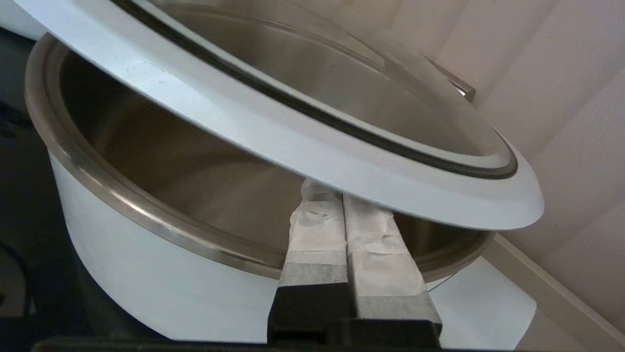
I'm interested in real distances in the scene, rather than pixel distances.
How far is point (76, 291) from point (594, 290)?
0.45m

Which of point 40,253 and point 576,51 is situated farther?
point 576,51

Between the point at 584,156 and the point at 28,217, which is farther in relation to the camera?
the point at 584,156

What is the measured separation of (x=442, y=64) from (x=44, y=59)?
0.37 m

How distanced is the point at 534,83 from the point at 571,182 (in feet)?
0.34

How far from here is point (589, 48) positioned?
27.9 centimetres

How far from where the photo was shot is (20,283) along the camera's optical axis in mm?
183

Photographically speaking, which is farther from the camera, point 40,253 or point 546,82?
point 546,82

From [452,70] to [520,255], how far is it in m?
0.22

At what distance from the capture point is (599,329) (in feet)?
1.00

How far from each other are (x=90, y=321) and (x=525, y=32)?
16.89 inches

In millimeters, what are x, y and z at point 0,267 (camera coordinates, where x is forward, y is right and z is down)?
(186, -187, 54)

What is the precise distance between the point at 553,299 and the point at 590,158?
15.0 cm

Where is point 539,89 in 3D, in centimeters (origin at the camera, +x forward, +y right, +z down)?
(30.9, 22.4, -8.7)

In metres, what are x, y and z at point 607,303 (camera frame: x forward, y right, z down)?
(0.307, 0.289, 0.124)

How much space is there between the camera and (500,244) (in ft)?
1.16

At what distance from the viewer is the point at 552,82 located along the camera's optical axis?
0.30m

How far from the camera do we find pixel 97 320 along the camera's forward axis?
180mm

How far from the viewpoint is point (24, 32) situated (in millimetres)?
332

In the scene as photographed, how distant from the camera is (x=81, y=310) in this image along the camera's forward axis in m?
0.18

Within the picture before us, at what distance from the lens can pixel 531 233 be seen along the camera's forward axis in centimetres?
34.2
